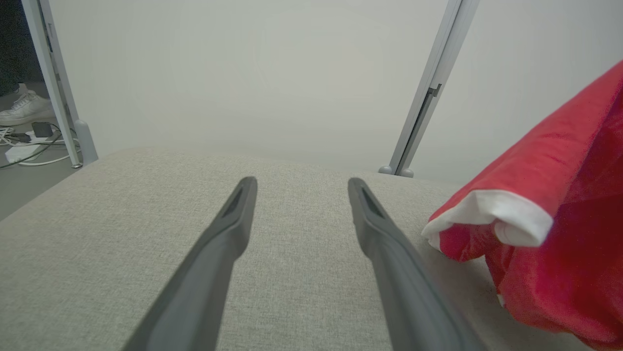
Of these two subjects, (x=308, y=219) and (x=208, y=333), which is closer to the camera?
(x=208, y=333)

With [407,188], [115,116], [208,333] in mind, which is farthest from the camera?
[115,116]

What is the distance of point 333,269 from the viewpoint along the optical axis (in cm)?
24.6

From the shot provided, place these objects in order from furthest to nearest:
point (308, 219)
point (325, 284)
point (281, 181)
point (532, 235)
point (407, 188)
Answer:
1. point (407, 188)
2. point (281, 181)
3. point (308, 219)
4. point (325, 284)
5. point (532, 235)

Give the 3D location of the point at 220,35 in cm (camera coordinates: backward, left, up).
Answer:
(-58.7, 23.2, 35.4)

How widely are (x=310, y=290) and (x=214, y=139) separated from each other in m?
0.636

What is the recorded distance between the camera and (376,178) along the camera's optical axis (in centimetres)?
43.7

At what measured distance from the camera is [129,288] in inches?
7.98

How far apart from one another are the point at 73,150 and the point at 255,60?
0.868 meters

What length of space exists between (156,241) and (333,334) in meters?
0.195

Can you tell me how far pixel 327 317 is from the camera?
8.14 inches

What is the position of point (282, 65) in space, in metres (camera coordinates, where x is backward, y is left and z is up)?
(-0.619, 0.075, 0.288)

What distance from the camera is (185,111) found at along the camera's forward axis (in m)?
0.696

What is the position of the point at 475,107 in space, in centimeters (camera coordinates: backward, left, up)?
(-65.0, -45.2, 18.8)

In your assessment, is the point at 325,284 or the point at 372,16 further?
the point at 372,16

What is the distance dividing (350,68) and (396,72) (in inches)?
4.70

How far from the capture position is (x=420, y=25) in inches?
21.88

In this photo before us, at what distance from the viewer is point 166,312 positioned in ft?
0.178

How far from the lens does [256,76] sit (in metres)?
0.635

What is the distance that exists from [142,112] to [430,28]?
828 mm

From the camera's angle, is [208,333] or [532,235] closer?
[208,333]

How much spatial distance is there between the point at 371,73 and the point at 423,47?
0.446ft

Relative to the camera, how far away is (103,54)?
24.43 inches
